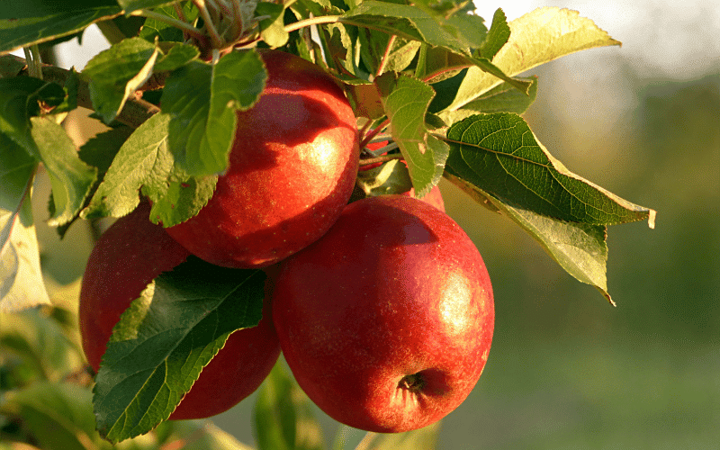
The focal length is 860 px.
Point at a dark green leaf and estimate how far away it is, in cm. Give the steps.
Pixel: (530, 174)
Edge pixels: (447, 130), (651, 224)
Size in the image = sqrt((651 - 447)^2 + (224 - 130)^2) = 225 px
True size ≈ 7.5 cm
Depth = focal length * true size / size in the image = 860 * 7.5 / 225 = 28.7 cm
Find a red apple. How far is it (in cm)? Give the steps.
Pixel: (386, 316)
Edge pixels: (372, 429), (402, 195)
Size in the image = sqrt((402 - 372)^2 + (429 - 195)^2) = 236 px
True size ≈ 7.6 cm
Depth = focal length * true size / size in the image = 860 * 7.6 / 236 = 27.7 cm
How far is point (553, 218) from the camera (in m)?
0.293
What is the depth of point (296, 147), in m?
0.249
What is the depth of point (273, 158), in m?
0.246
